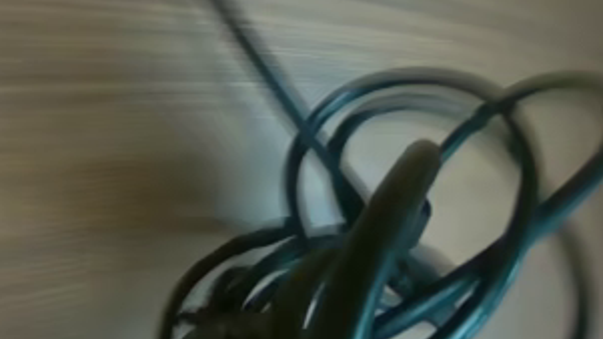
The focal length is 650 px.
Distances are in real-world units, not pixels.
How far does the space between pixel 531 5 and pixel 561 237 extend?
18.3cm

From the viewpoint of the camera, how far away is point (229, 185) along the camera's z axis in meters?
0.27

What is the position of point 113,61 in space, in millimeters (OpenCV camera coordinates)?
(-67, -39, 227)

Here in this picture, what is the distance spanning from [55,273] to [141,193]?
4.1 centimetres

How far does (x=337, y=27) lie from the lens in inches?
12.06

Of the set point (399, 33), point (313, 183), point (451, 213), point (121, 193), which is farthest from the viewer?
point (451, 213)

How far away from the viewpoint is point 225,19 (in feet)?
0.85

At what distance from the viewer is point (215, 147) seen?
10.36 inches

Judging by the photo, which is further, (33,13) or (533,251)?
(533,251)

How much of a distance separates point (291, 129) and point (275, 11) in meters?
0.05

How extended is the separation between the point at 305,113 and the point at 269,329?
0.21 meters

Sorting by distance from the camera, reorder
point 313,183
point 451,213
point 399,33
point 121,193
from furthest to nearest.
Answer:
point 451,213 → point 399,33 → point 313,183 → point 121,193

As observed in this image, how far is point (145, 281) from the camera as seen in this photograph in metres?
0.25

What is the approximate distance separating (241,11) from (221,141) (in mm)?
54

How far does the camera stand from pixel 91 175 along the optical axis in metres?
0.23

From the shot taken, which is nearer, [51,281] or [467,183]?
[51,281]

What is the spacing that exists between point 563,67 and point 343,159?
0.25 m

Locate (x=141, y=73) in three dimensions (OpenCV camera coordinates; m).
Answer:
(-0.059, -0.035, 0.235)

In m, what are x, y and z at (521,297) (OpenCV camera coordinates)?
(0.155, 0.090, 0.469)

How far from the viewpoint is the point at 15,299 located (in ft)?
0.69

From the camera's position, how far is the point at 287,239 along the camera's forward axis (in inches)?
11.39

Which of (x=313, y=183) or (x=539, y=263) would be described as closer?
(x=313, y=183)

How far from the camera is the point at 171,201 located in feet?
0.82
